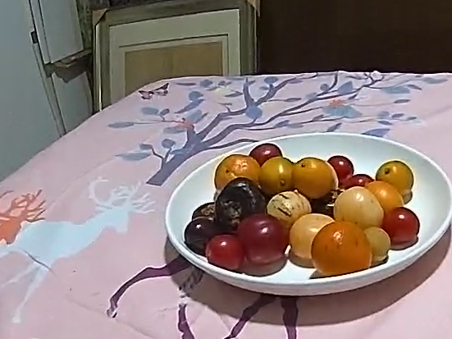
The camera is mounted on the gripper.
Does the orange @ (341, 249) measure narrower than 6 cm? Answer yes or no. -> Yes.
The white plate @ (432, 193) is the destination. Which way should the orange @ (341, 249) be pushed: left or right? -> Right.
If you start at the orange @ (341, 249) and move toward the white plate @ (432, 193) in the picture, do you go down or up? -> Up.
In camera terms, the target is the red tomato @ (400, 222): what left/right, up/down and forward/back move should the white plate @ (432, 193) make to get there? -> Left: 4.5 cm, down: 2.5 cm, back: 5.0 cm.
